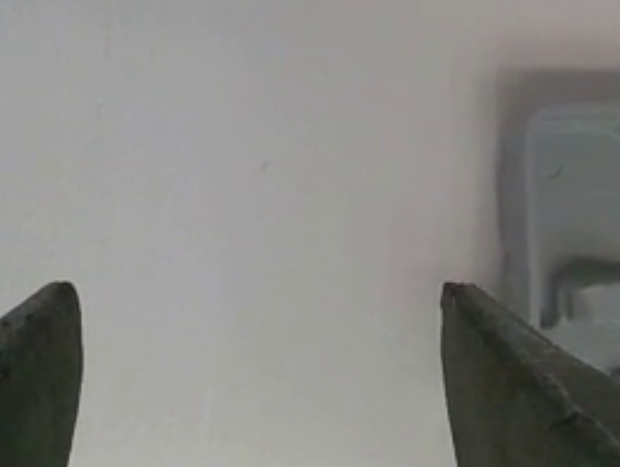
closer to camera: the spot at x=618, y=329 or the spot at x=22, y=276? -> the spot at x=22, y=276
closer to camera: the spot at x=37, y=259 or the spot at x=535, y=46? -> the spot at x=37, y=259
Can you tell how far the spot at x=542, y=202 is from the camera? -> 35.4 centimeters
